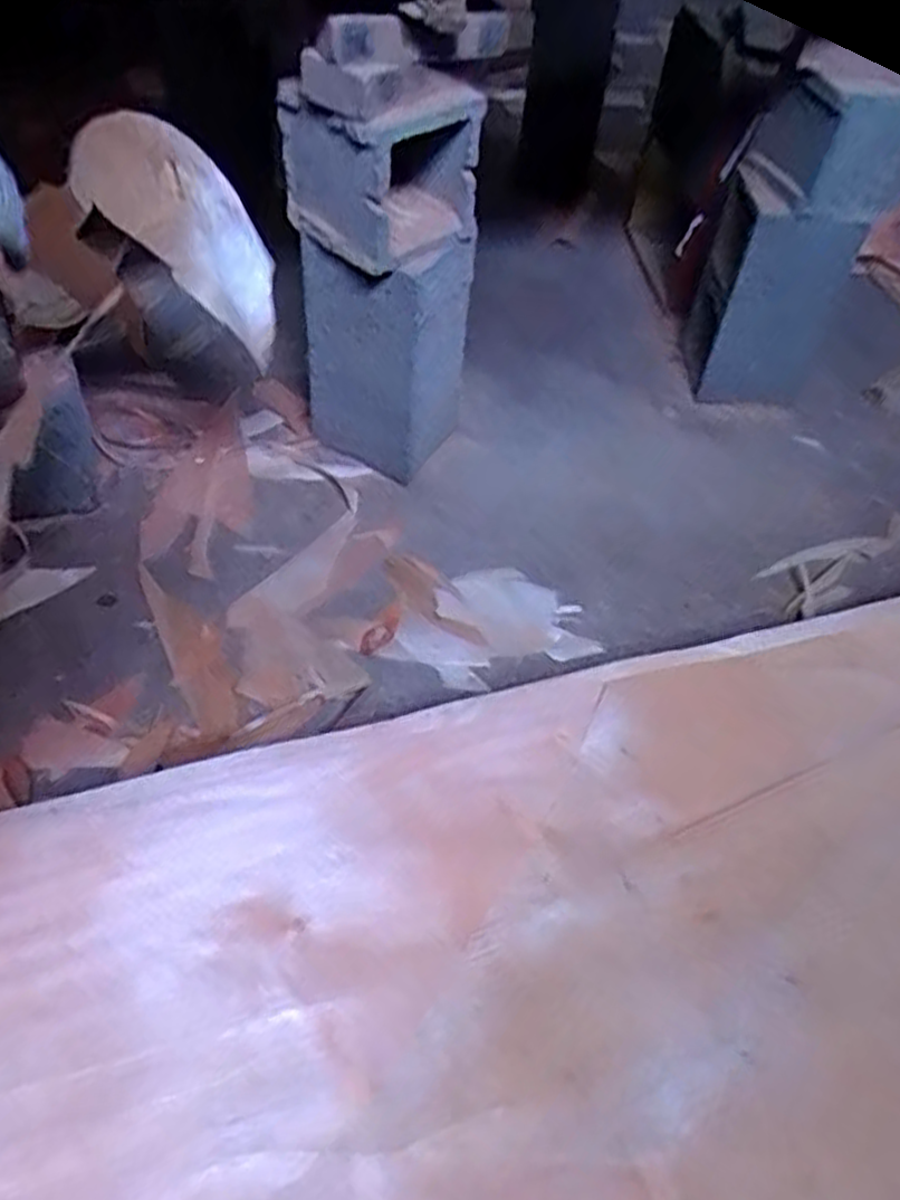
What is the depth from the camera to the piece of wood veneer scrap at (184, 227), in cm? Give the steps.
Edges: (72, 142), (276, 316)
Actual size across the line of sight ≈ 30.0 cm
Size in the image = √((276 − 72)² + (316 − 142)²) = 268 px
Focal length ≈ 870 px
Depth = focal length × actual size / size in the image = 870 × 30.0 / 268 = 97.4 cm
